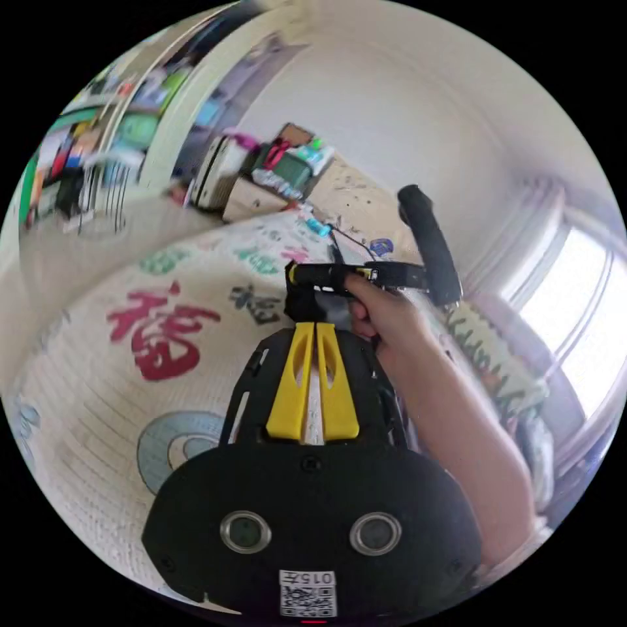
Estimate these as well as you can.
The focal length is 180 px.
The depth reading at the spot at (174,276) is 265mm.
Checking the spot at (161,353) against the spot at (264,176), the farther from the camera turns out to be the spot at (264,176).
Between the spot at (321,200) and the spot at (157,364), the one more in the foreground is the spot at (157,364).
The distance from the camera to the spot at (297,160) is 1568mm.
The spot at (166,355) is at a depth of 176mm.
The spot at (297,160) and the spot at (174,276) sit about 2129mm from each other.
